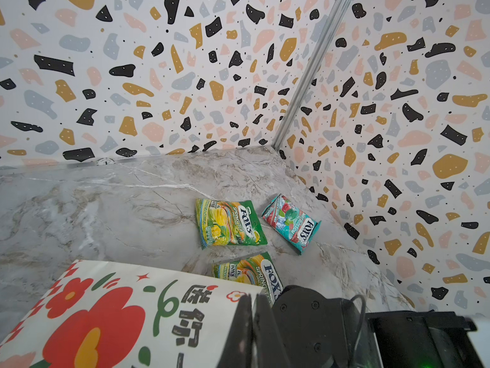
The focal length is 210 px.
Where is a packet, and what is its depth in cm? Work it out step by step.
Pixel: (227, 220)
Opposite edges: (230, 201), (232, 244)
Size in the image = sqrt((232 - 230)**2 + (244 - 201)**2) = 43 px
Physical size ~ 11.1 cm
Depth = focal length * physical size / size in the image = 210 * 11.1 / 43 = 54.2 cm
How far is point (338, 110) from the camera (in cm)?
72.0
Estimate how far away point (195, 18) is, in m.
0.463
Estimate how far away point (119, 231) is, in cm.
43.1
